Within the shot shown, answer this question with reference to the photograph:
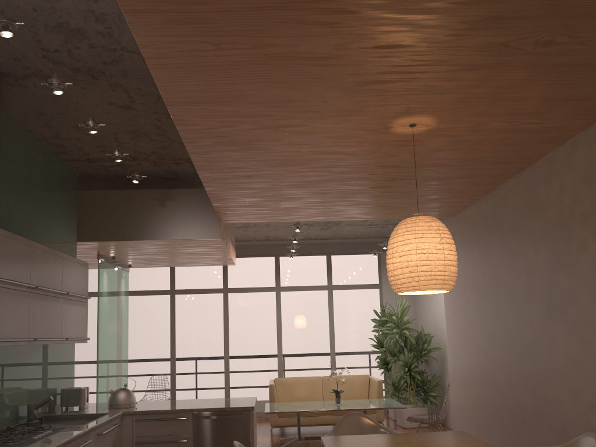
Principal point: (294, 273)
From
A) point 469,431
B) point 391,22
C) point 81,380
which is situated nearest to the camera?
point 391,22

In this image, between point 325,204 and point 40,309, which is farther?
point 325,204

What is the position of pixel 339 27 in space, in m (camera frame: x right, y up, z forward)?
(0.19, 1.02, 2.12)

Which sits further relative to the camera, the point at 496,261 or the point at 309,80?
the point at 496,261

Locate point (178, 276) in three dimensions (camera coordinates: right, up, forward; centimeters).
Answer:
(-224, -7, 999)

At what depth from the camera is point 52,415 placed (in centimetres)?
459

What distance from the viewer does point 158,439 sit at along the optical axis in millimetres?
4680

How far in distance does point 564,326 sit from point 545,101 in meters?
1.60

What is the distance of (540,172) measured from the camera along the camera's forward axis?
386 centimetres

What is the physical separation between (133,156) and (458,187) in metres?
3.20

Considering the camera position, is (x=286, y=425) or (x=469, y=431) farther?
(x=286, y=425)

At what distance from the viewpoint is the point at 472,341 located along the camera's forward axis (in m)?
5.28

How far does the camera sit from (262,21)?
2.07 metres

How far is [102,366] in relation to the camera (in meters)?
6.39

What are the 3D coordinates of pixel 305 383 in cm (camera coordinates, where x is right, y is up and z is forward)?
(19, -185, 861)

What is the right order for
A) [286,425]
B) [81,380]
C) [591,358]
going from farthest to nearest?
1. [81,380]
2. [286,425]
3. [591,358]

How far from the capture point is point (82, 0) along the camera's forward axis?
282cm

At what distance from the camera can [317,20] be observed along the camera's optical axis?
2.07 m

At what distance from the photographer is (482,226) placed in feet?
16.2

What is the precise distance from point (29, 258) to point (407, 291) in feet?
8.69

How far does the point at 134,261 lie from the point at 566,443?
5.54 m

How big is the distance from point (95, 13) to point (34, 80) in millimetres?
1022

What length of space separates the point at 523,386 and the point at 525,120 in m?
2.21
